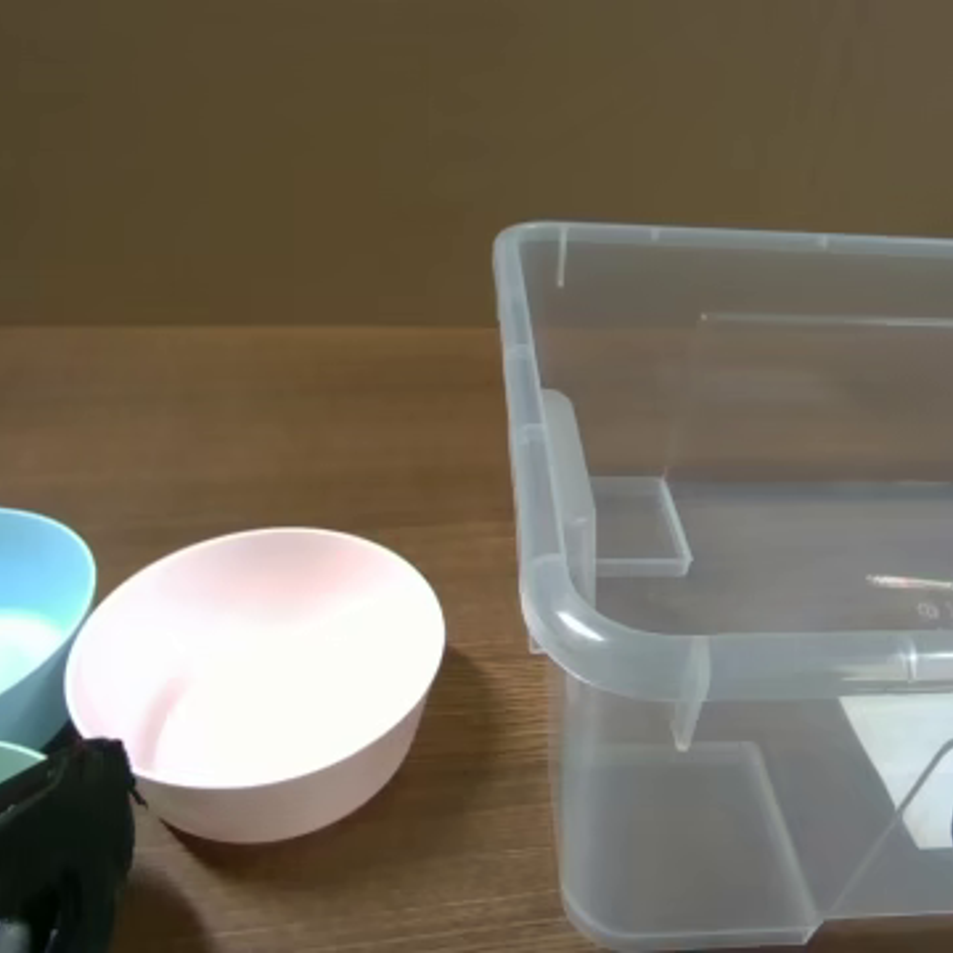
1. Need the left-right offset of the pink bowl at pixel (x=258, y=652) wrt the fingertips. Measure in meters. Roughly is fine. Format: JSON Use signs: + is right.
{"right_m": -0.11}
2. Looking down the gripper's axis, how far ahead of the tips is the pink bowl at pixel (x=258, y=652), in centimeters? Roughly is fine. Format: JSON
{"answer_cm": 20}
